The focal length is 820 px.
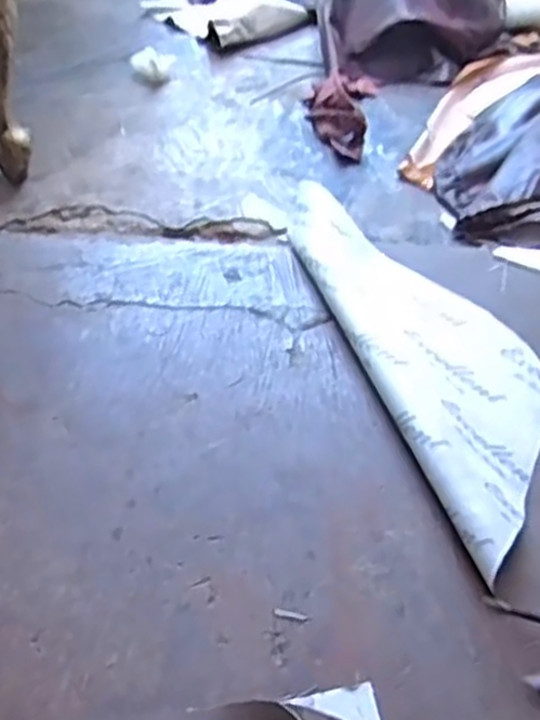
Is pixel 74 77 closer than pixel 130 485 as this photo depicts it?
No

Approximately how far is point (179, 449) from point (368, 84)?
817 millimetres

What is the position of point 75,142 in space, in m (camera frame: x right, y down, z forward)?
(-0.299, -0.323, 1.264)

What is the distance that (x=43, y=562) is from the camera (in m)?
0.659

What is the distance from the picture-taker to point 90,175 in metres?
1.211

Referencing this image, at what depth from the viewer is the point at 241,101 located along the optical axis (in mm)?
1337

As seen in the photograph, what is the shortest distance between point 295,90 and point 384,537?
867 mm

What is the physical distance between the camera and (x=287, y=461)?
2.416 ft

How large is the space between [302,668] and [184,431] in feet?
0.801

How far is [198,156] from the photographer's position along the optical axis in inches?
48.81

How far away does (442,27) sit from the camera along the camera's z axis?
1.378 metres

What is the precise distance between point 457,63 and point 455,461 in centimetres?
89.0

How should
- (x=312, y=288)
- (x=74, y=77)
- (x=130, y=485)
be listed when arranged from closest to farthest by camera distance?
(x=130, y=485) < (x=312, y=288) < (x=74, y=77)

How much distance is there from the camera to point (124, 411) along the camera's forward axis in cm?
76.2

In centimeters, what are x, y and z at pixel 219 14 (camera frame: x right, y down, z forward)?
(-9.3, -56.6, 144.6)

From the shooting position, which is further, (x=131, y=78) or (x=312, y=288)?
(x=131, y=78)

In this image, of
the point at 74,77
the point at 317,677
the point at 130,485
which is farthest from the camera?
the point at 74,77

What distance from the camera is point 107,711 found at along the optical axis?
582 mm

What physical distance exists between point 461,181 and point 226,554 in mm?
704

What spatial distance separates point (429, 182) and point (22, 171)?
569 mm

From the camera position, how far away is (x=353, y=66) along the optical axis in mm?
1363

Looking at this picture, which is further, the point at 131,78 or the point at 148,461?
the point at 131,78

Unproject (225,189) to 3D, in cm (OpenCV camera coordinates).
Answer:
(-6.7, -23.2, 118.3)
